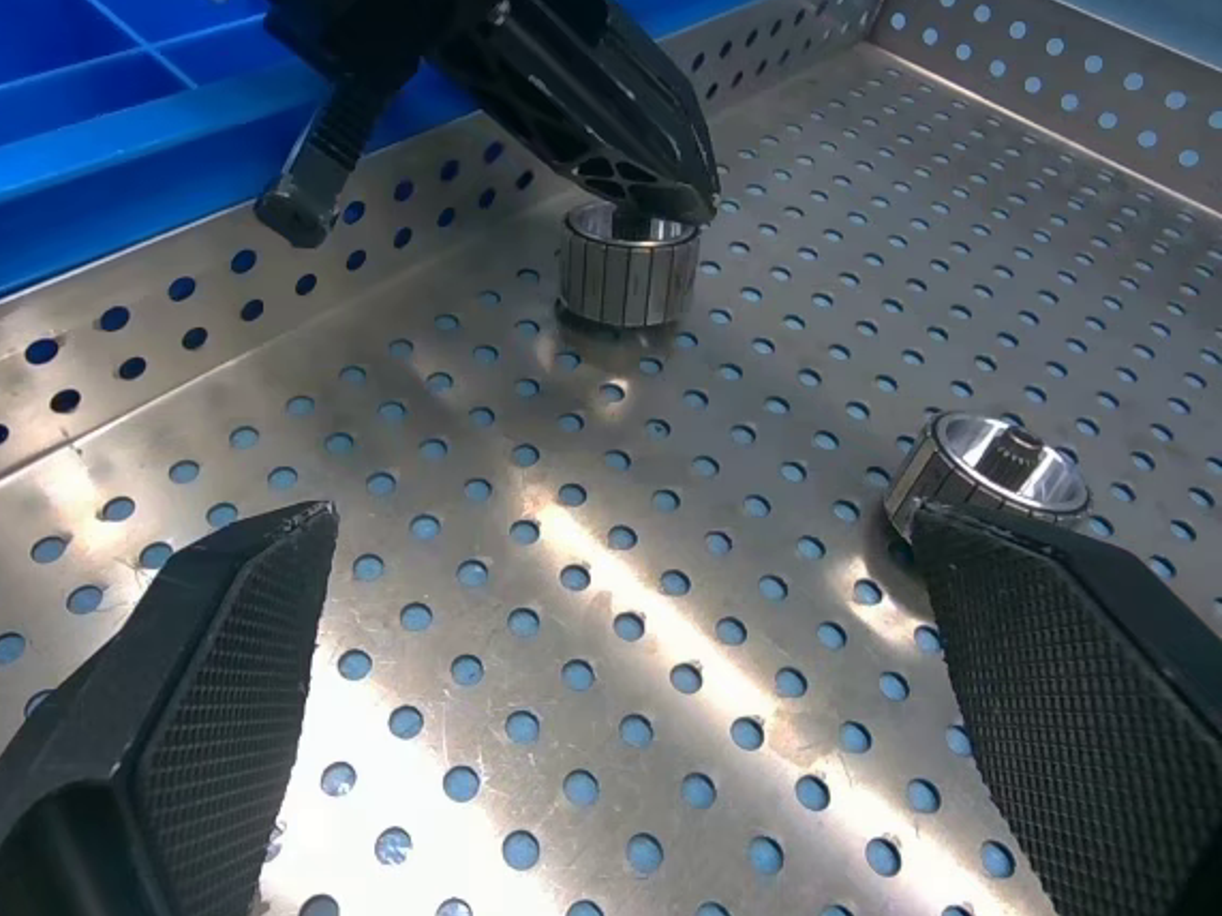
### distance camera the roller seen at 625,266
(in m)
~0.223 m

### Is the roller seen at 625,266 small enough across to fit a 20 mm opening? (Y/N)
N

